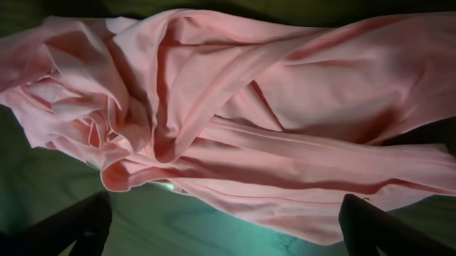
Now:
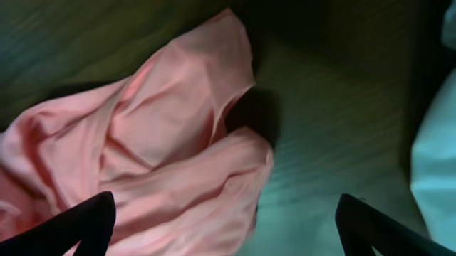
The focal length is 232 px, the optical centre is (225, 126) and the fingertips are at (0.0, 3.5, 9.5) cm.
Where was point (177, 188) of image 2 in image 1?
[316, 163]
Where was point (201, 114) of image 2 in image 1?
[374, 105]
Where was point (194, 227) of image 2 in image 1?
[305, 204]
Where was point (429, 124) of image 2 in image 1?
out of view
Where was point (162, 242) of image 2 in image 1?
[253, 201]
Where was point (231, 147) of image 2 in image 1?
[427, 159]
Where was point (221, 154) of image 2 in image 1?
[407, 160]
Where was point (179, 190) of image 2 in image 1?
[315, 166]
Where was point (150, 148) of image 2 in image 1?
[292, 109]
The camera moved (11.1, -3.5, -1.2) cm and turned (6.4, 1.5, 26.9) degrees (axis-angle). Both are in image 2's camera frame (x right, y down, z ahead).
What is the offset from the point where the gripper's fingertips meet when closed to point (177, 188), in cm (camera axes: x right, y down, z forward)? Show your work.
Match in image 1: (316, 163)
Lens distortion: small
Without the rotation = (316, 163) rotated by (-6.4, -1.5, -26.9) degrees = (323, 144)
Shift in x = 323 − 177 = 146 px
Pixels from centre = 323 − 225 = 98 px
Depth = (focal length × move right − pixels from centre × move ahead) / shift = (232 × 11.1 − 98 × (-1.2)) / 146 = (2575.2 − (-117.6)) / 146 = 2692.8 / 146 = 18.4 cm
Right of the camera = (x − centre x) × depth / focal length = (177 − 225) × 18.4 / 232 = -3.8 cm
Down from the camera = (y − centre y) × depth / focal length = (188 − 126) × 18.4 / 232 = 4.9 cm
From the fingertips = (right, down, depth) − fingertips = (-3.8, 4.9, 18.4) − (0.0, 3.5, 9.5) = (-3.8, 1.4, 8.9) cm
Between the fingers? no
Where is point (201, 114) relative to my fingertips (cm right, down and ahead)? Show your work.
Match in image 1: (374, 105)
Lens distortion: small
Without the rotation = (374, 105) rotated by (-6.4, -1.5, -26.9) degrees = (344, 69)
Shift in x = 344 − 201 = 143 px
Pixels from centre = 344 − 225 = 119 px
Depth = (focal length × move right − pixels from centre × move ahead) / shift = (232 × 11.1 − 119 × (-1.2)) / 143 = (2575.2 − (-142.8)) / 143 = 2718 / 143 = 19.0 cm
Right of the camera = (x − centre x) × depth / focal length = (201 − 225) × 19.0 / 232 = -2.0 cm
Down from the camera = (y − centre y) × depth / focal length = (114 − 126) × 19.0 / 232 = -1.0 cm
From the fingertips = (right, down, depth) − fingertips = (-2.0, -1.0, 19.0) − (0.0, 3.5, 9.5) = (-2.0, -4.5, 9.5) cm
Between the fingers? no
